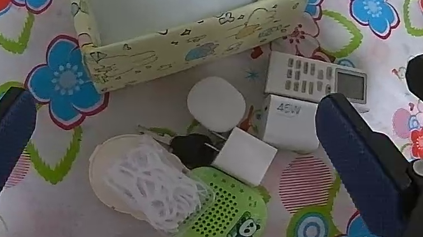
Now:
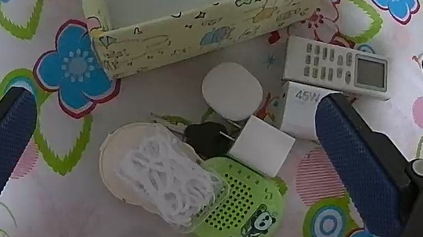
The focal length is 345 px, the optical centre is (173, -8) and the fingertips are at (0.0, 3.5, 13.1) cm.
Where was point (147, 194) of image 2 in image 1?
[135, 201]
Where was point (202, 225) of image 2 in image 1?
[189, 231]
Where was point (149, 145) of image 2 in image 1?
[137, 155]
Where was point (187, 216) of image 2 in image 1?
[174, 223]
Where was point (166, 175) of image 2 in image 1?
[154, 184]
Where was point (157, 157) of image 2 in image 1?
[145, 166]
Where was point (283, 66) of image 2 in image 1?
[265, 80]
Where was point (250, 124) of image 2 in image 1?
[233, 136]
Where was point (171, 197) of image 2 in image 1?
[159, 204]
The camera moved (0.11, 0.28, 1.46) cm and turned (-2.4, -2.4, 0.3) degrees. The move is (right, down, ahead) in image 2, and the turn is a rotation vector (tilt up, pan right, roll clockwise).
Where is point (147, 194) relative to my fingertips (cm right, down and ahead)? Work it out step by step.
In image 1: (135, 201)
Lens distortion: too large to triangulate
Depth ≈ 24.5 cm
Right of the camera ≈ -2.2 cm
Down from the camera ≈ 16.4 cm
Offset = (right, down, depth) − fingertips = (-2.2, 16.4, 24.5) − (0.0, 3.5, 13.1) = (-2.2, 12.9, 11.4) cm
Between the fingers? no
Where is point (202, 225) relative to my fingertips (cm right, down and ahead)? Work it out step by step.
In image 1: (189, 231)
Lens distortion: too large to triangulate
Depth ≈ 24.0 cm
Right of the camera ≈ 2.4 cm
Down from the camera ≈ 19.5 cm
Offset = (right, down, depth) − fingertips = (2.4, 19.5, 24.0) − (0.0, 3.5, 13.1) = (2.4, 16.0, 10.9) cm
Between the fingers? no
